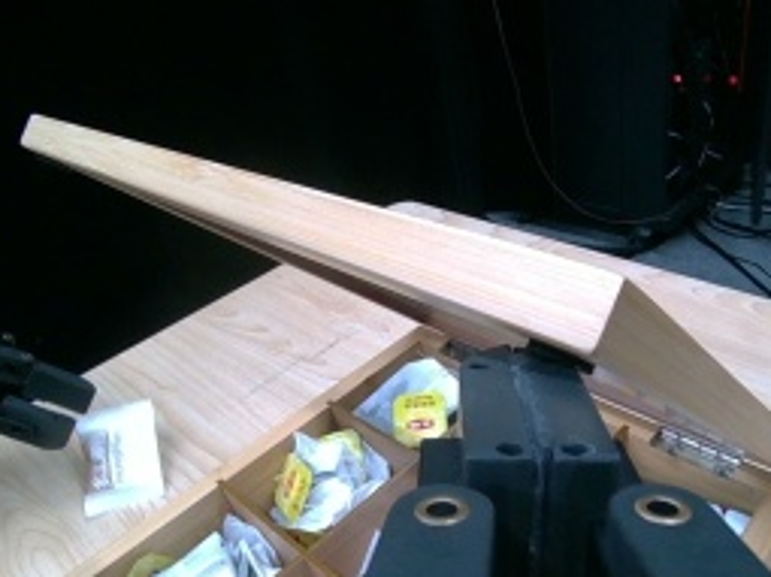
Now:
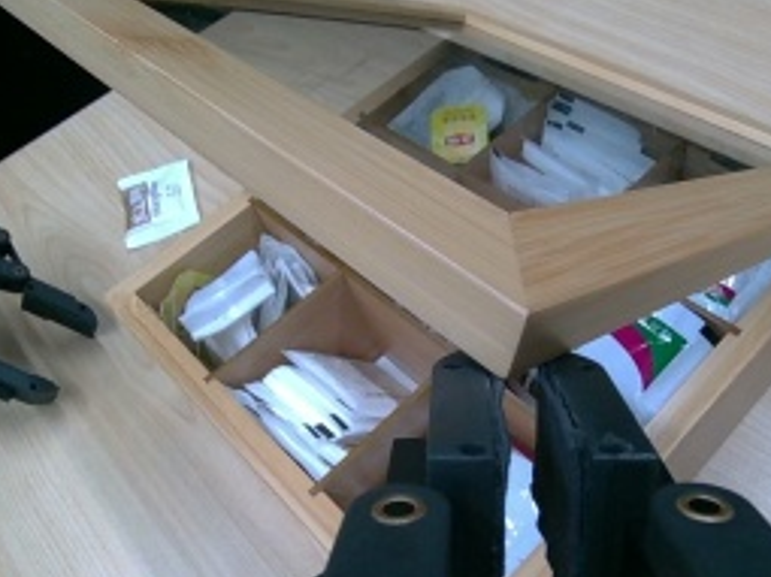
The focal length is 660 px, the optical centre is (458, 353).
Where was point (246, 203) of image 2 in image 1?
[215, 484]
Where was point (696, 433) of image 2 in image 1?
out of view
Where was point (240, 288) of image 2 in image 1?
[200, 575]
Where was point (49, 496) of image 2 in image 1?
out of view
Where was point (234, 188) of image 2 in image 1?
[208, 465]
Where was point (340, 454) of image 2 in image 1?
out of view
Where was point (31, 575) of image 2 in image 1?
out of view
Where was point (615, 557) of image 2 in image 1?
on the gripper
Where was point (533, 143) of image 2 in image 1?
hidden
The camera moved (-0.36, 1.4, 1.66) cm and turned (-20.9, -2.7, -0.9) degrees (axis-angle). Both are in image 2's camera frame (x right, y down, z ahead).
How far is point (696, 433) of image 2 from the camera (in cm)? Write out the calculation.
Same point in image 1: out of view, so can't triangulate
Depth ≈ 22.4 cm
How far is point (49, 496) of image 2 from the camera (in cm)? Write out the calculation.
Same point in image 1: out of view, so can't triangulate
Depth ≈ 32.7 cm
